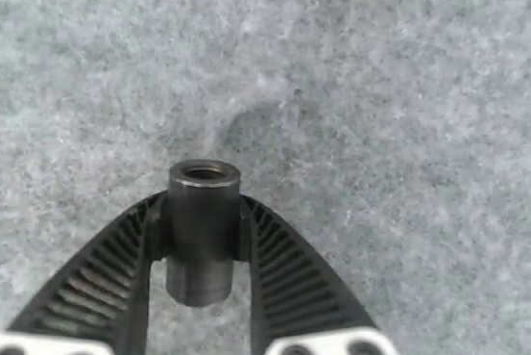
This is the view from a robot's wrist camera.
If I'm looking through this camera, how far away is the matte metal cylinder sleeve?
about 10.7 cm
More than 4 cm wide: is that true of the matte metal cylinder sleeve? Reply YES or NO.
NO
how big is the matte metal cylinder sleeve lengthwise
about 3.8 cm
